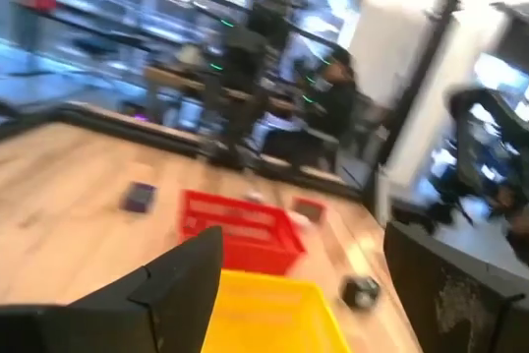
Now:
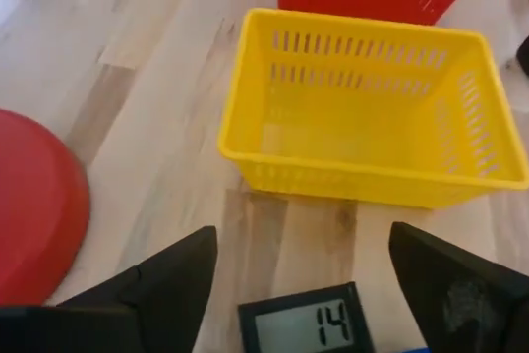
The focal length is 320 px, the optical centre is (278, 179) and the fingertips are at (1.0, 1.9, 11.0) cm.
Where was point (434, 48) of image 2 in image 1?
[291, 293]
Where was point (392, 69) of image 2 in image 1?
[267, 306]
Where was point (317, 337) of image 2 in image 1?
out of view
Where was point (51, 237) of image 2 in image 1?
out of view
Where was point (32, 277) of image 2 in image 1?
out of view
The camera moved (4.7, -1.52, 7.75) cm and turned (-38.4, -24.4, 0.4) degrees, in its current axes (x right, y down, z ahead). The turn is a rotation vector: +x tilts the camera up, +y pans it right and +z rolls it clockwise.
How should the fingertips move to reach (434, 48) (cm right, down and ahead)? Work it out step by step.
In image 1: (291, 293)
Lens distortion: small, but the parallax is too slight for a reliable depth
Depth by eye ≈ 20.8 cm
Right of the camera = (x − centre x) × depth ÷ focal length = (434 − 278) × 20.8 ÷ 320 = 10.1 cm
Down from the camera = (y − centre y) × depth ÷ focal length = (48 − 179) × 20.8 ÷ 320 = -8.5 cm
From the fingertips = (right, down, depth) − fingertips = (10.1, -8.5, 20.8) − (1.0, 1.9, 11.0) = (9.1, -10.4, 9.8) cm
Would the fingertips close on that exact spot? no
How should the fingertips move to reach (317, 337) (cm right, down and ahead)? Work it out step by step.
In image 1: out of view, so can't triangulate
Depth by eye ≈ 15.9 cm
Right of the camera = (x − centre x) × depth ÷ focal length = (317 − 278) × 15.9 ÷ 320 = 1.9 cm
Down from the camera = (y − centre y) × depth ÷ focal length = (337 − 179) × 15.9 ÷ 320 = 7.9 cm
From the fingertips = (right, down, depth) − fingertips = (1.9, 7.9, 15.9) − (1.0, 1.9, 11.0) = (0.9, 6.0, 4.9) cm
Would the fingertips close on that exact spot? no
